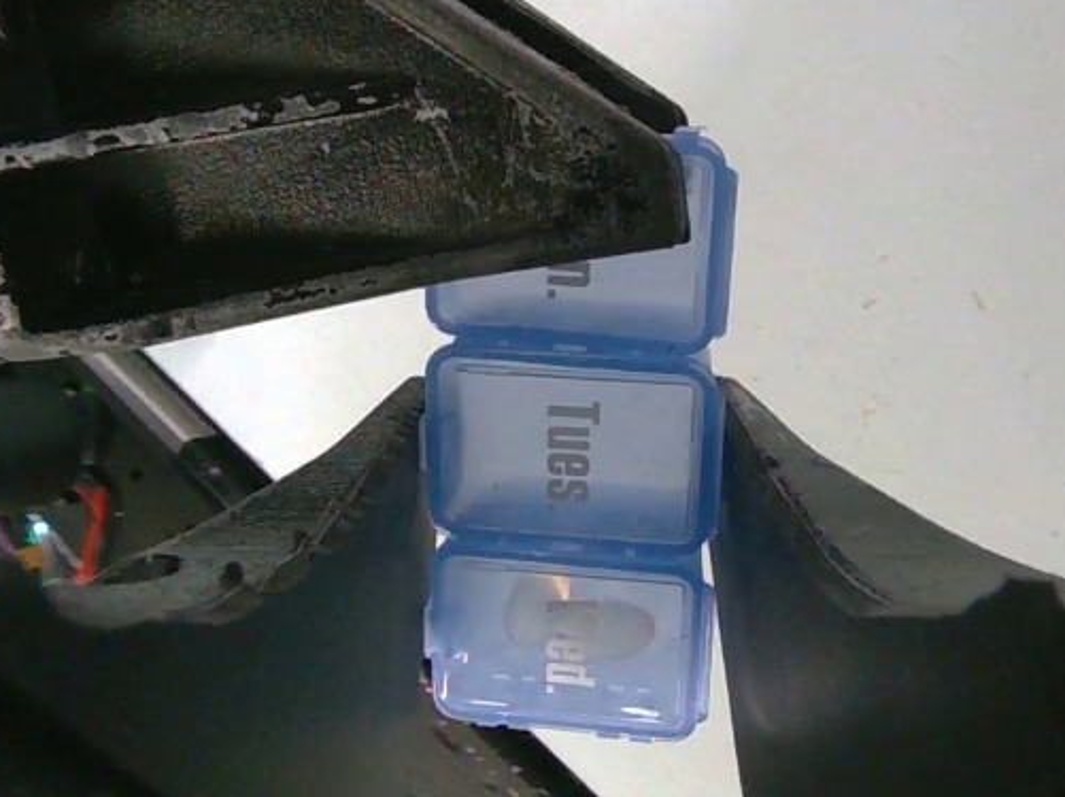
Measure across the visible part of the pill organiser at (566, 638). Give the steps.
True size ≈ 2.4 cm
Opposite edges: (562, 725), (575, 560)
Apparent size = sqrt((575 - 562)^2 + (725 - 560)^2) = 166 px
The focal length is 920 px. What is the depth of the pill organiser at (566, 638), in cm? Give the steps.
Depth = focal length * true size / apparent size = 920 * 2.4 / 166 = 13.3 cm
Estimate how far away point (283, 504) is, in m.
0.093
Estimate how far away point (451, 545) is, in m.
0.127
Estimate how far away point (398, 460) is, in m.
0.109
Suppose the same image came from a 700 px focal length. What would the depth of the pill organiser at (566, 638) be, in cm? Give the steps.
Depth = focal length * true size / apparent size = 700 * 2.4 / 166 = 10.1 cm
